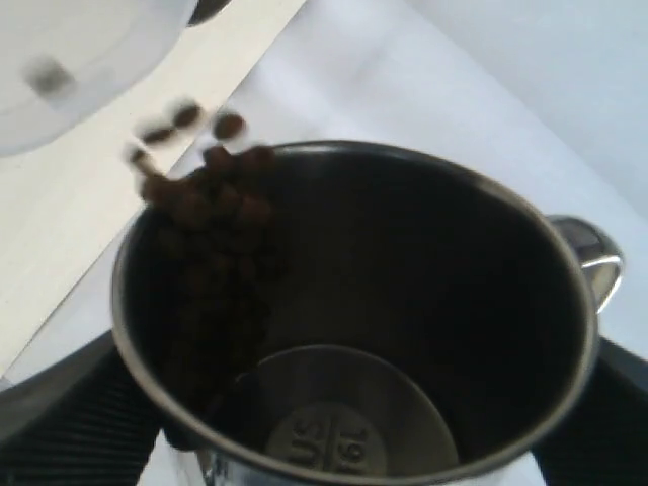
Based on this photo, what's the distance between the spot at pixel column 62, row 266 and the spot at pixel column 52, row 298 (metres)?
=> about 0.064m
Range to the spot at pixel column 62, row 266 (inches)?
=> about 22.6in
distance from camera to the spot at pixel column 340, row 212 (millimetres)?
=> about 128mm
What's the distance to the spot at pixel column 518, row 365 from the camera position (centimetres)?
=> about 10.2cm
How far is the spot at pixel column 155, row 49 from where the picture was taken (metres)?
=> about 0.132m
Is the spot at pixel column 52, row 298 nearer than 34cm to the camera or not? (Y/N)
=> N
